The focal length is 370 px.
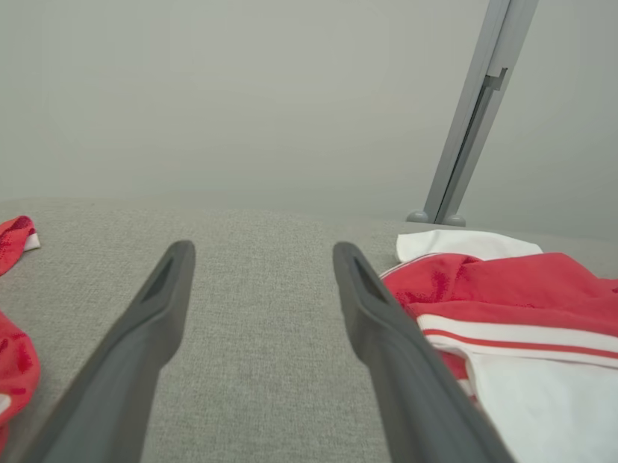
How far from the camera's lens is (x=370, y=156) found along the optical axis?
654 mm

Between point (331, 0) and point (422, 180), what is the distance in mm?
336

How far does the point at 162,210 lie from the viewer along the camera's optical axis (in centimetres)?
36.4

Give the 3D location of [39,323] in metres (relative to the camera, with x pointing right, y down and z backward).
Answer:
(-0.169, 0.058, -0.210)

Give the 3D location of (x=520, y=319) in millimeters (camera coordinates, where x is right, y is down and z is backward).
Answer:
(118, 50, -215)

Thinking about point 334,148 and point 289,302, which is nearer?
point 289,302

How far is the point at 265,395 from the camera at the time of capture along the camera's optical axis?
19.1 centimetres

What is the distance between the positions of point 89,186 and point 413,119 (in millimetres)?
611

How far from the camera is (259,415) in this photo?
0.181 m

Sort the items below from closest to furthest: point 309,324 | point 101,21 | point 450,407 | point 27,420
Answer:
point 450,407 < point 27,420 < point 309,324 < point 101,21

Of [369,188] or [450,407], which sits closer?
[450,407]

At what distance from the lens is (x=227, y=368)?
0.201 meters

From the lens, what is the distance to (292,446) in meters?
0.170

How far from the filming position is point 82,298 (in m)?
0.233

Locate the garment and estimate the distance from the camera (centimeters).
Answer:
(544, 299), 23.4 centimeters

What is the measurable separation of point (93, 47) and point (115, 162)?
7.83 inches

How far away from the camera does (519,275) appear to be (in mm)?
242

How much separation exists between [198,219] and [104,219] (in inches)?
3.63
